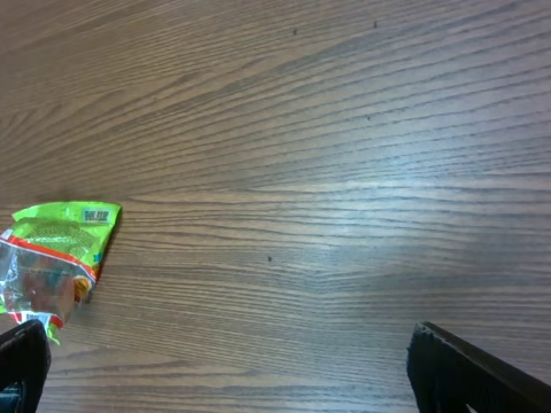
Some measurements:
> What's the along-axis gap between the gripper tips and the packet? No need to be exact. Use a full sentence.
Ignoring sideways offset, the packet is ahead of the fingertips along the gripper's pointing direction by 23 cm.
> Sideways move to line up with the packet, please. No need to be exact. Use a full sentence.
The sideways correction needed to align the end effector with the packet is 19 cm to the left.
